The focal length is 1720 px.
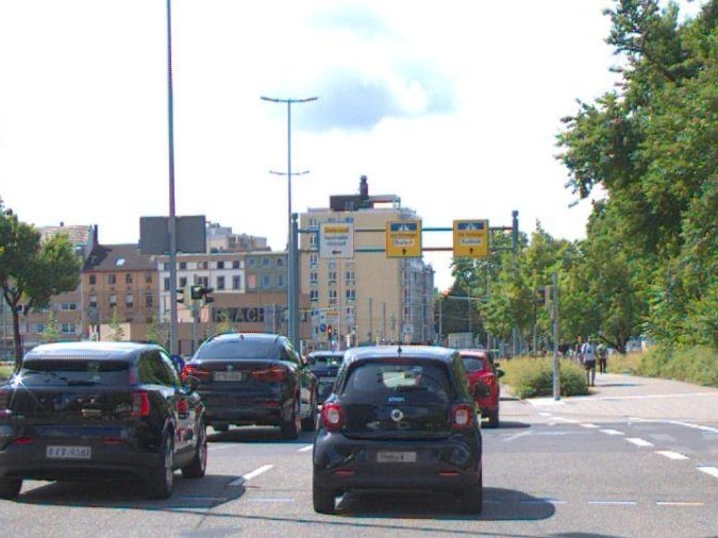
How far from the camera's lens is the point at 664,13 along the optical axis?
7237 cm

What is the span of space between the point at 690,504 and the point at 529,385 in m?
35.0

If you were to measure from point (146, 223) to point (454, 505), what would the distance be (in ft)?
97.2

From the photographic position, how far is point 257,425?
2812 cm

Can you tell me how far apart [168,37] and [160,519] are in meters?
31.5

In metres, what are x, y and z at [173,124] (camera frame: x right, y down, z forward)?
(-4.89, -3.61, 45.61)

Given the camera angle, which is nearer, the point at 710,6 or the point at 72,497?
the point at 72,497

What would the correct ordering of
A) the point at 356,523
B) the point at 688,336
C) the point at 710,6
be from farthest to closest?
the point at 710,6
the point at 688,336
the point at 356,523

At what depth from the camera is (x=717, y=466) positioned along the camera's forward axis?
22.2 metres

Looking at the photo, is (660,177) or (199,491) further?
(660,177)

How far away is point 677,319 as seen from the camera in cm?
6751

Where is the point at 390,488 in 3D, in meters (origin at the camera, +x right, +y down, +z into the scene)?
(0.29, 1.94, 15.86)

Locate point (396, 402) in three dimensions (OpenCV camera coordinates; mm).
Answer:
(348, 1182, 15891)

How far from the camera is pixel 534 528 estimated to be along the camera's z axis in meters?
15.0

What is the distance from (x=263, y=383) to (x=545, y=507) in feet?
37.4

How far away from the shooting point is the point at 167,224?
4565cm

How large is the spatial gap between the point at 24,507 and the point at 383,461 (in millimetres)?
3501

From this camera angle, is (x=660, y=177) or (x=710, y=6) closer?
(x=660, y=177)

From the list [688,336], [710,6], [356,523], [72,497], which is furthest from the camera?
[710,6]

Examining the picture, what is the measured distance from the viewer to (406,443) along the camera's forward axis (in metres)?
15.9

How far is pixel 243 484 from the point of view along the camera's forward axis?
19145mm

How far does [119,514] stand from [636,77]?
207 ft

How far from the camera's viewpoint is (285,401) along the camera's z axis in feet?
90.4
